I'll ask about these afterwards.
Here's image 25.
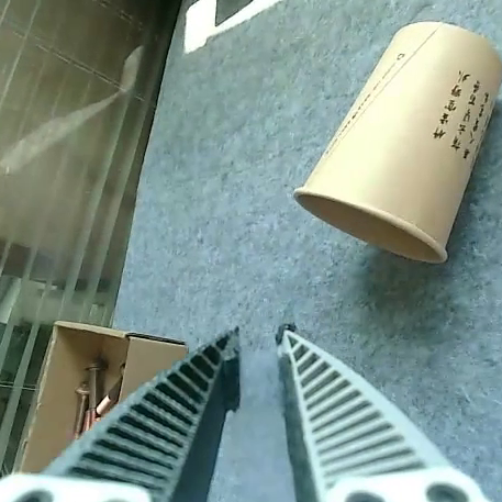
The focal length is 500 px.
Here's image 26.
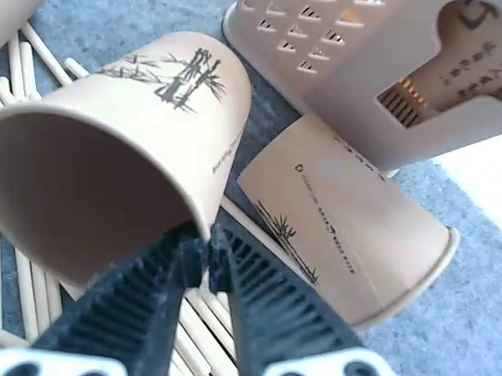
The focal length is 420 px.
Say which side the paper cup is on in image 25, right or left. right
